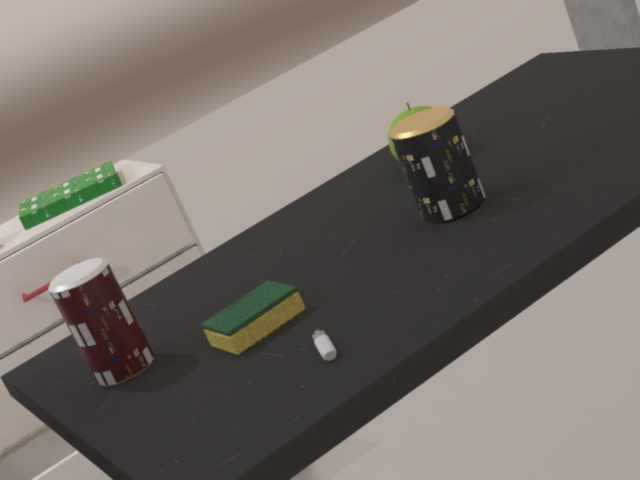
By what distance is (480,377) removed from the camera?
7.860 ft

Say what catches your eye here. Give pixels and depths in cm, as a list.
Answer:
- can (437, 165): 119.0 cm

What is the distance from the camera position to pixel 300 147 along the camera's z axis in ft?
15.42

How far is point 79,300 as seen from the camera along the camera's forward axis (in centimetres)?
112.7

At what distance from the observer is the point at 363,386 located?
954mm

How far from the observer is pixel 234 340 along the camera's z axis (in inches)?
43.67

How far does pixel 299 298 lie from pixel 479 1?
5097 mm

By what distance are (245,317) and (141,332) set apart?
126mm

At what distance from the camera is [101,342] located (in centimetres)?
114.3

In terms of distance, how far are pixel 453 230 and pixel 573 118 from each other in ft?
0.92

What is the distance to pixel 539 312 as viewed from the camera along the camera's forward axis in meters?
2.56

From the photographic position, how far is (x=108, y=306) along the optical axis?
1139 mm

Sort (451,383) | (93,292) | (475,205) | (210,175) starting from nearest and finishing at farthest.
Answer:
(93,292), (475,205), (451,383), (210,175)

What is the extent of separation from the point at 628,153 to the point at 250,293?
427 mm

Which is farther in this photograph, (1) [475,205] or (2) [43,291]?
(2) [43,291]

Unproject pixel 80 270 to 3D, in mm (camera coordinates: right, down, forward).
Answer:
(-245, 31, 1152)

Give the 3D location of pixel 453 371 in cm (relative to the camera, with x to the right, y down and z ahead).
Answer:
(29.2, 28.8, 246.5)

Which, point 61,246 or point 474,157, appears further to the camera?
point 61,246
